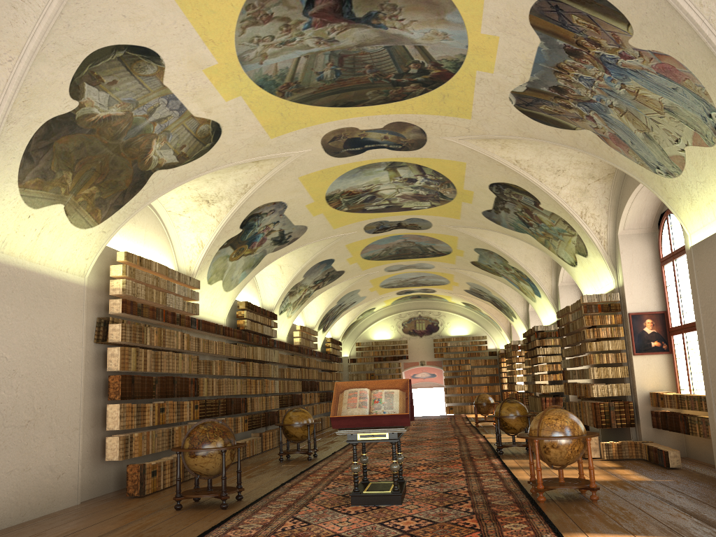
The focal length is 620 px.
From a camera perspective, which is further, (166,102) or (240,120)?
(240,120)

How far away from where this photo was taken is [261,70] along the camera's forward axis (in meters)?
10.7

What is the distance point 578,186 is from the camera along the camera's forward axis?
14659 mm

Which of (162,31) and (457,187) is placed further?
(457,187)

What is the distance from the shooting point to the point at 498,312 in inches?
1495

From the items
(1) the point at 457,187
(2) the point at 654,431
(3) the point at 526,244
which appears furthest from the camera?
(3) the point at 526,244

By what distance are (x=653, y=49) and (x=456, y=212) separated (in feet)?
38.0

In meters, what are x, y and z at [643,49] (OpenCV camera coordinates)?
(3.84, -3.11, 8.34)

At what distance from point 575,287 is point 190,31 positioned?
17444 mm

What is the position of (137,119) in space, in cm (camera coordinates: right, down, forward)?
(-374, -273, 1052)

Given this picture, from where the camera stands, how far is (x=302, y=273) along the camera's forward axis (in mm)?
23933

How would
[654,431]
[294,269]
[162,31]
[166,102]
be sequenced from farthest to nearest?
[294,269] → [654,431] → [166,102] → [162,31]

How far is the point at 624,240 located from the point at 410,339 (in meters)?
26.5

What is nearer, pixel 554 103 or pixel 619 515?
pixel 619 515

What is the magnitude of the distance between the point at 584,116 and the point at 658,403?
22.4ft

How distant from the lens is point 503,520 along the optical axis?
326 inches

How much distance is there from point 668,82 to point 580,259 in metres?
8.85

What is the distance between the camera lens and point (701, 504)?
8.86m

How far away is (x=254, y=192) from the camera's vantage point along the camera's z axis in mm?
15467

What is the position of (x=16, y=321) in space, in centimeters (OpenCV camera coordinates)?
(-547, 66, 993)

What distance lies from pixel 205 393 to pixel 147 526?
7126mm

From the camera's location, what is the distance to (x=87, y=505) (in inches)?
438

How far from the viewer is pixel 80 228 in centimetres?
1134
